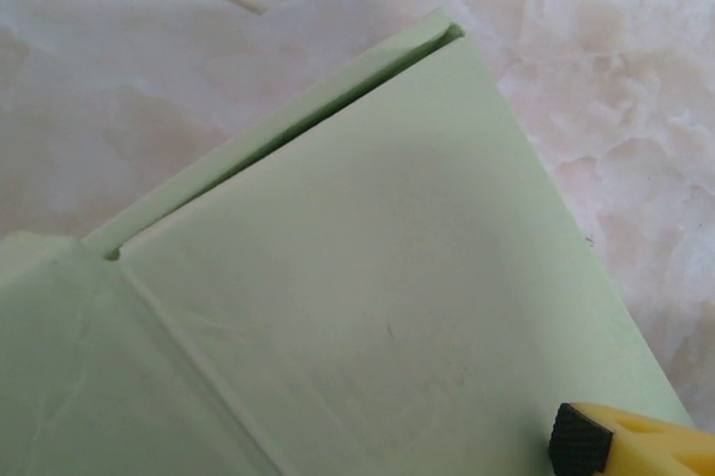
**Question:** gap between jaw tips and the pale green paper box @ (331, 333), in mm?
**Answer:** 20 millimetres.

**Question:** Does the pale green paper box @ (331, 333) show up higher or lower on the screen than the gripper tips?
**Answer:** Higher.

